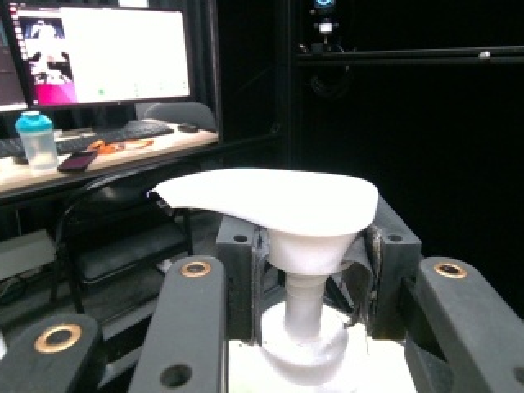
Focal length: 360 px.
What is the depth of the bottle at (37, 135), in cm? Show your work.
Real size ~ 16.1 cm
Opposite edges: (28, 111), (49, 167)
Size in the image = sqrt((49 - 28)**2 + (167 - 111)**2) = 60 px
Distance from the camera = focal length * real size / size in the image = 360 * 16.1 / 60 = 96.6 cm
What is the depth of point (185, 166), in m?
1.133
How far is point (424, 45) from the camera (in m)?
1.028
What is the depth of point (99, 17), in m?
1.327
